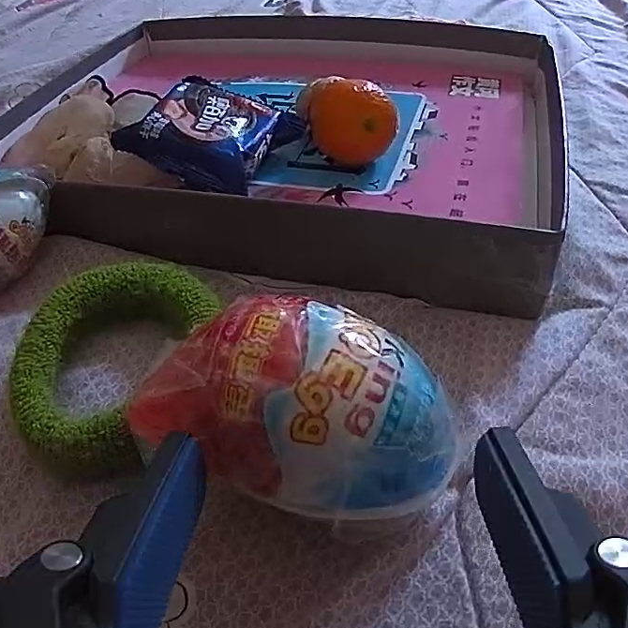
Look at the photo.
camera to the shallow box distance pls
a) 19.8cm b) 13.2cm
a

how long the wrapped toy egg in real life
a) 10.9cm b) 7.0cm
b

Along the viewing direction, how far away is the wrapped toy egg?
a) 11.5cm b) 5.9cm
a

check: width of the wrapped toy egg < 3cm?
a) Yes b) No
b

